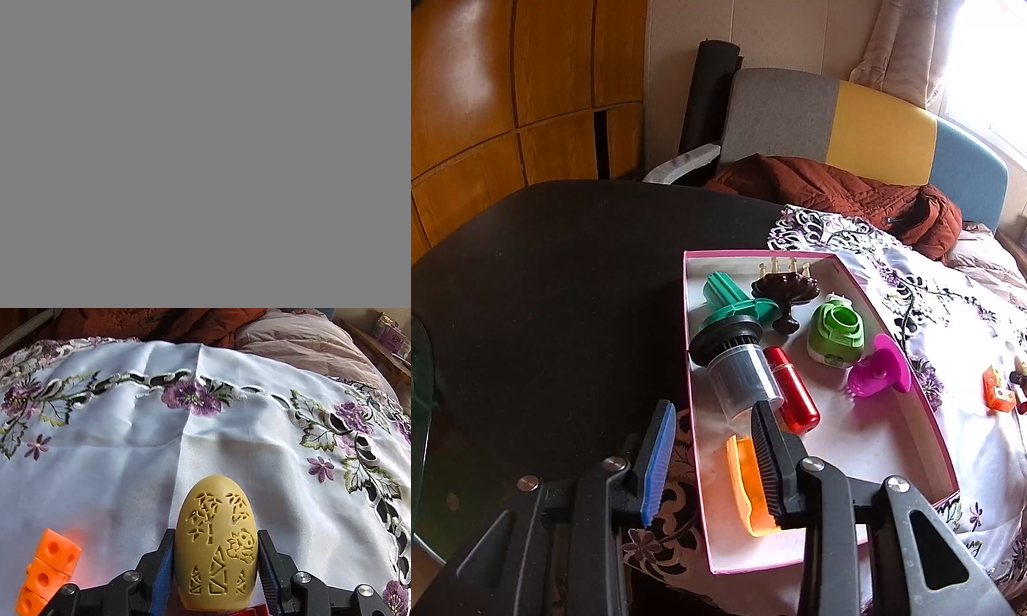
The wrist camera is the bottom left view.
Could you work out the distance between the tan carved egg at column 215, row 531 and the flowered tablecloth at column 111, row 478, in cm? 9.0 cm
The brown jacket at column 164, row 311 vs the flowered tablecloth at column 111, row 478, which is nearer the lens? The flowered tablecloth
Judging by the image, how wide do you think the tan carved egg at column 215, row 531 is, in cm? 3.9 cm
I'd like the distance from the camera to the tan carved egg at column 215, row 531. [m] 0.098 m
